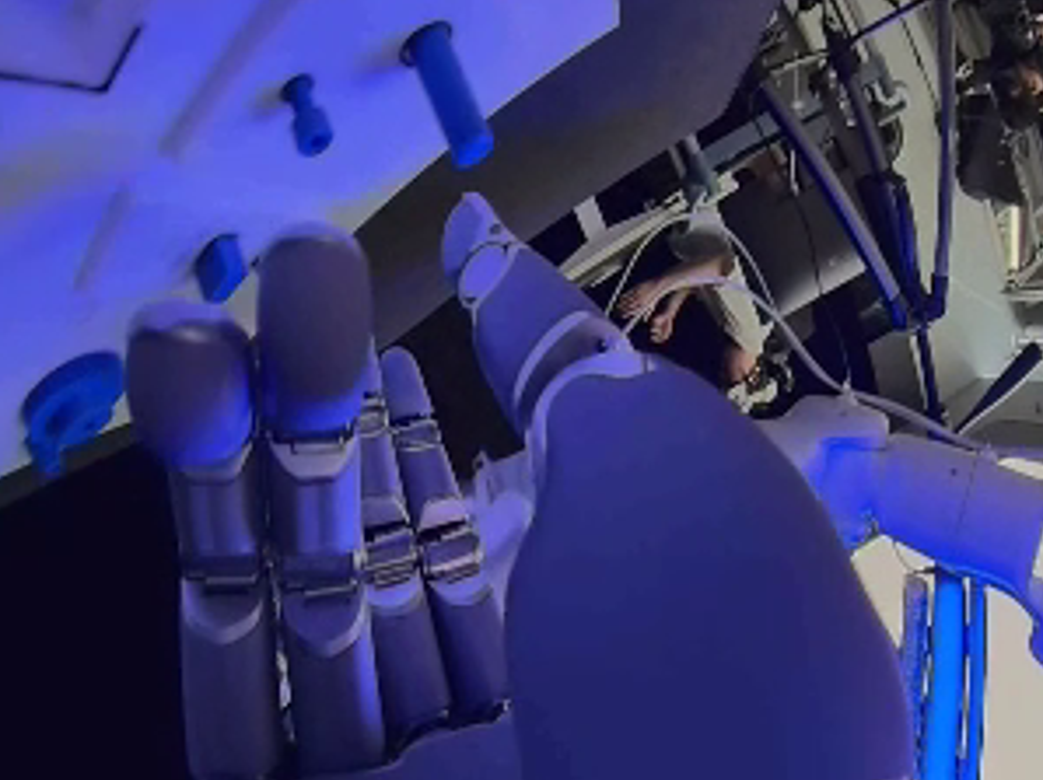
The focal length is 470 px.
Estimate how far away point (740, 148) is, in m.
1.13
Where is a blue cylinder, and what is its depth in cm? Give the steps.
Position in the image: (428, 50)
Edges: (422, 31), (472, 161)
Span in the image = sqrt((472 - 422)^2 + (161 - 31)^2) = 139 px
Physical span: about 4.6 cm
Depth = focal length * physical span / span in the image = 470 * 4.6 / 139 = 15.6 cm
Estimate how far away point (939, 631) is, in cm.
45.9
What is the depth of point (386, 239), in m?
0.34
